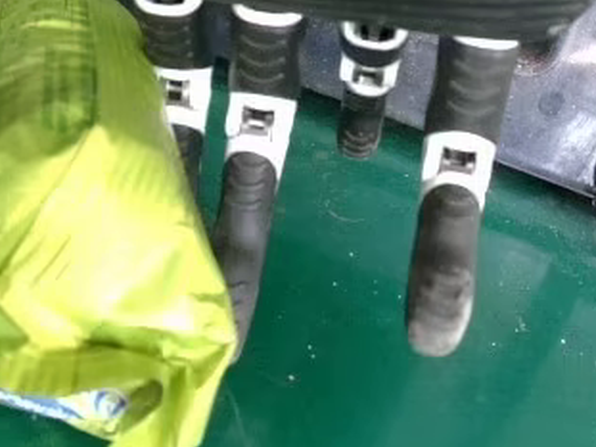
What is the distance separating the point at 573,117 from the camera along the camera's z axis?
9.42 inches

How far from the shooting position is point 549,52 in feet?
0.768

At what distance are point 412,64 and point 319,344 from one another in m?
0.132

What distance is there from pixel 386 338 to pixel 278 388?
0.033 meters

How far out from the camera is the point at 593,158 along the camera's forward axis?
0.794ft

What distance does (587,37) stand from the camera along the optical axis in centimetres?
22.7

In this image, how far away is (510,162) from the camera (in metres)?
0.253

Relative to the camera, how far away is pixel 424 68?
248 millimetres

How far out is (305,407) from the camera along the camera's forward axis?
137 millimetres

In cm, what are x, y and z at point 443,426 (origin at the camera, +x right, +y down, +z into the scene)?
(3.0, 4.3, 14.1)

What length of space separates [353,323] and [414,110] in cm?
11.9

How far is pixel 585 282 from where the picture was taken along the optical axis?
20.8 centimetres

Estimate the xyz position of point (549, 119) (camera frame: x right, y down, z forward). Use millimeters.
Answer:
(91, -37, 242)

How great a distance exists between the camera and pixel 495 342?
0.559 ft

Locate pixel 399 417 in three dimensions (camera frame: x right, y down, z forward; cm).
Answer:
(2.1, 4.0, 14.1)
